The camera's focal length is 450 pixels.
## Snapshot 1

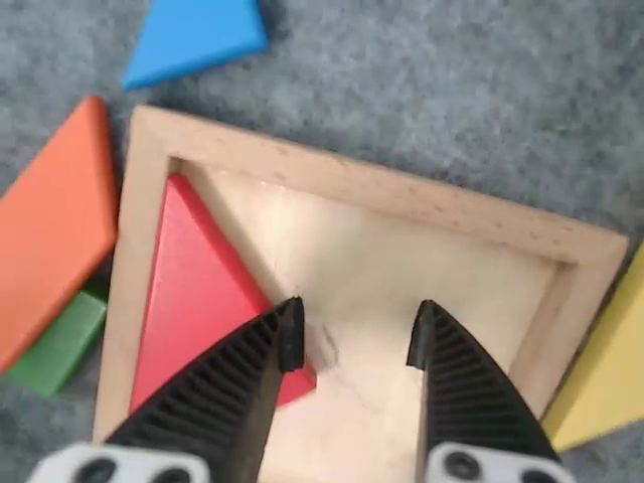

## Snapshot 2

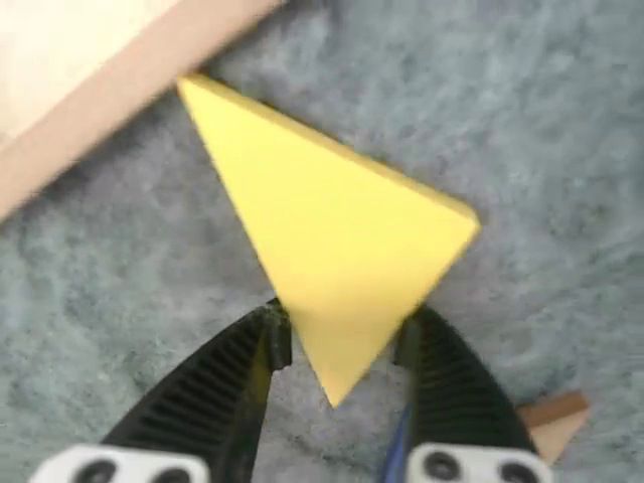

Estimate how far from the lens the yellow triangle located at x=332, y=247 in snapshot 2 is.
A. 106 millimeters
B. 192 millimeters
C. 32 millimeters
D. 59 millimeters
A.
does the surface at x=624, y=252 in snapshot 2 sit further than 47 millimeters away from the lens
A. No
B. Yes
B.
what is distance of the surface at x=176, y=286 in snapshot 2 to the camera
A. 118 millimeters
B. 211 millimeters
A.
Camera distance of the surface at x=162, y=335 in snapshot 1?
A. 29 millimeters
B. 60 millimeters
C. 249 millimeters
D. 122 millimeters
D.
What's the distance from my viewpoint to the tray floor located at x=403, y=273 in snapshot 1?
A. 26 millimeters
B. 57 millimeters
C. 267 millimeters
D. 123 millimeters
D.
